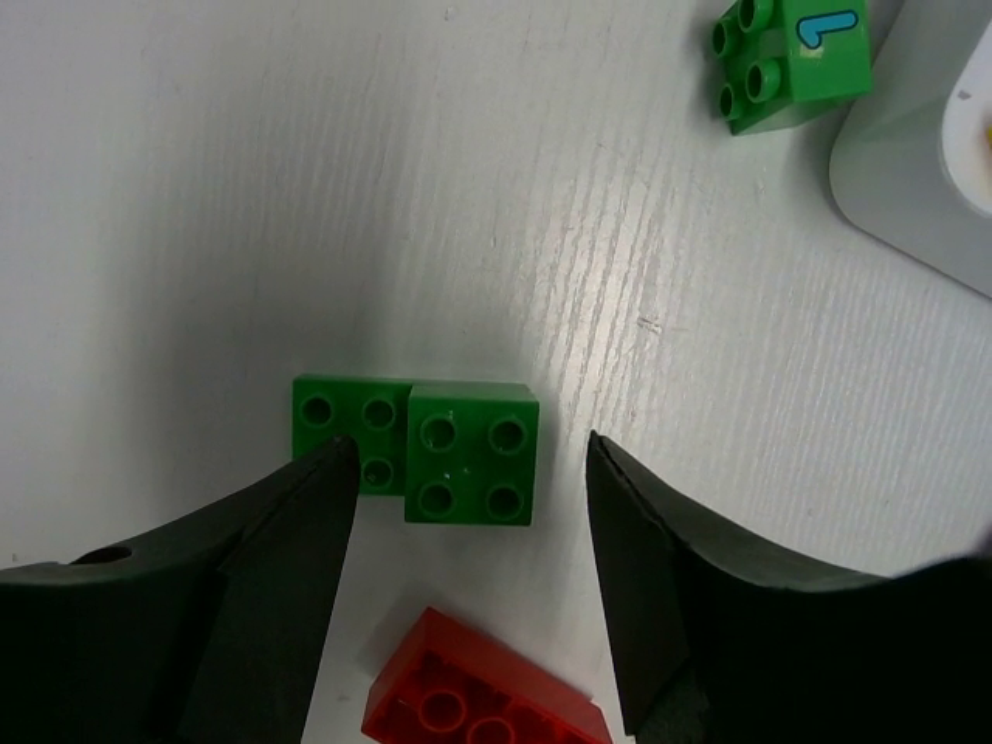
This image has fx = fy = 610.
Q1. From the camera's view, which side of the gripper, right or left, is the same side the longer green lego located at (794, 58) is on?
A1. right

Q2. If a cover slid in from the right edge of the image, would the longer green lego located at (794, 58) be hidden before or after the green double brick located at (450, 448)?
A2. before

